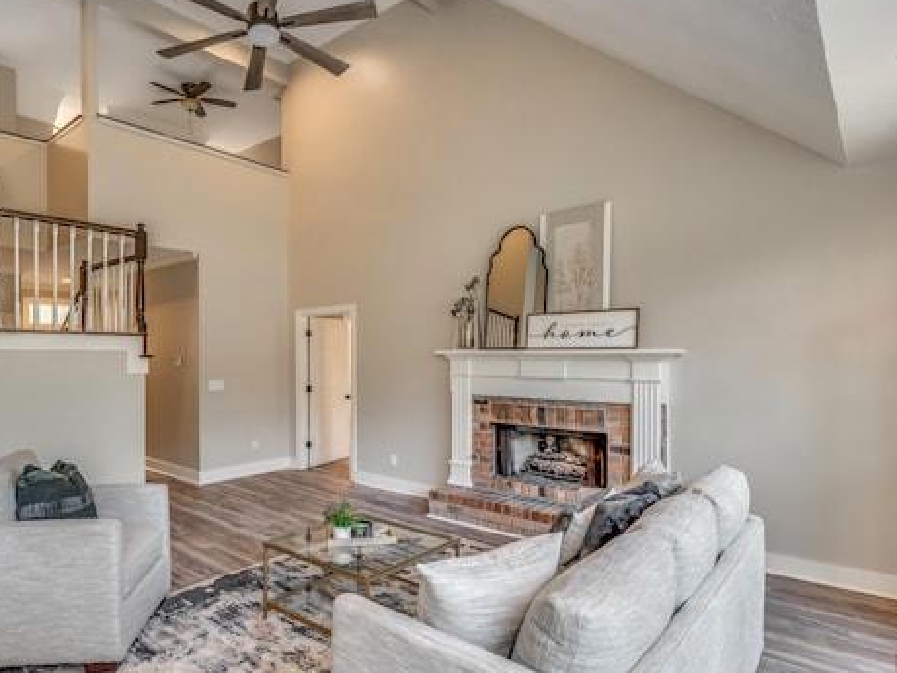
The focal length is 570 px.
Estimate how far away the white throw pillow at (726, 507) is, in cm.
243.8
